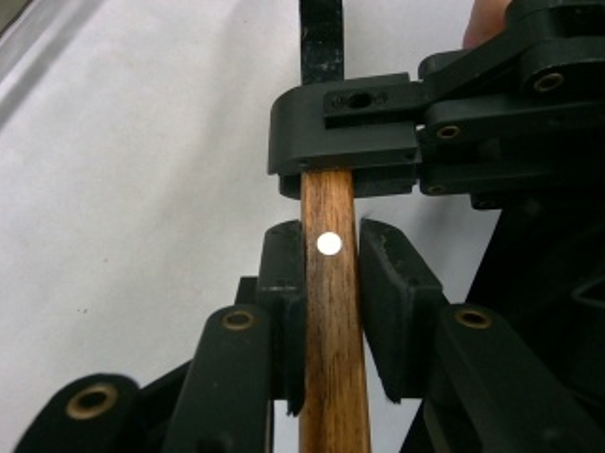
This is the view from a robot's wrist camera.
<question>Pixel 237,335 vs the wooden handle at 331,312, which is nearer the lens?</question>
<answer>pixel 237,335</answer>
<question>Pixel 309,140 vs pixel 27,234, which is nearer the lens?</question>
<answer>pixel 309,140</answer>
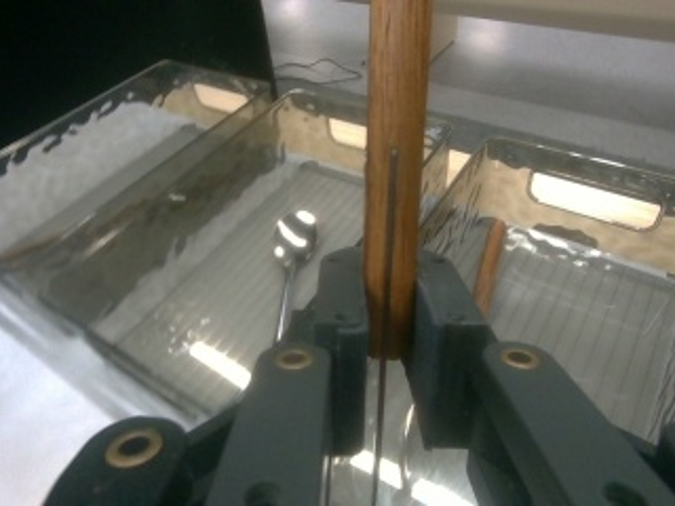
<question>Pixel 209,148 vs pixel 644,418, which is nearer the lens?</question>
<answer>pixel 644,418</answer>
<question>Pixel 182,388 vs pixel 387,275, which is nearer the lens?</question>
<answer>pixel 387,275</answer>
